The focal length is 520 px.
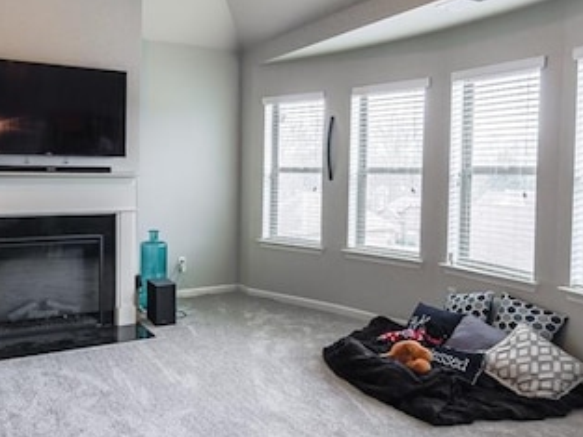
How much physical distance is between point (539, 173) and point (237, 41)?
10.4 ft

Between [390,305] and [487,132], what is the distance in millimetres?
1644

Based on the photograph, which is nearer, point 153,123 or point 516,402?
point 516,402

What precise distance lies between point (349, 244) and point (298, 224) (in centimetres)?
62

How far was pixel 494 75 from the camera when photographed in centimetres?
391

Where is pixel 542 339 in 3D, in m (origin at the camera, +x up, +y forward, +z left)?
(-0.72, 3.43, -1.50)

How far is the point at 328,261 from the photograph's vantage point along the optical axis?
16.7 feet

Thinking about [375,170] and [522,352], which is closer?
[522,352]

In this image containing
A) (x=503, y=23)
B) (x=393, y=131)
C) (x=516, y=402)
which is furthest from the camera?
(x=393, y=131)

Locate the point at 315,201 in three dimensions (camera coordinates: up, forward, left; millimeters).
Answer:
(180, 5202, -209)

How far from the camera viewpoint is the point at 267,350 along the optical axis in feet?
13.0

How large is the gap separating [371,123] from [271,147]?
1155 millimetres

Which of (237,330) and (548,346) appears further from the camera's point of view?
(237,330)

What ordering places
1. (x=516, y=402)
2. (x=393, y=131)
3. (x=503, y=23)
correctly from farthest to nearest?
1. (x=393, y=131)
2. (x=503, y=23)
3. (x=516, y=402)

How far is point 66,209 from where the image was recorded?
404cm

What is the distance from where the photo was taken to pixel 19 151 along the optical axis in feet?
12.2

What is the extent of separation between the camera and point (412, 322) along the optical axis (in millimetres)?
4101

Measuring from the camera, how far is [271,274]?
5.49 metres

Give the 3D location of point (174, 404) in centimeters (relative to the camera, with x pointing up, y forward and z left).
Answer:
(-106, 301, 69)

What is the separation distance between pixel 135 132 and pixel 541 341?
331cm

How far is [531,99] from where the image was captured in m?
3.76

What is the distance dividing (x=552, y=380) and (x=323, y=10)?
3.18 meters

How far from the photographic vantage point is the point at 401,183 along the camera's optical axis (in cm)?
462
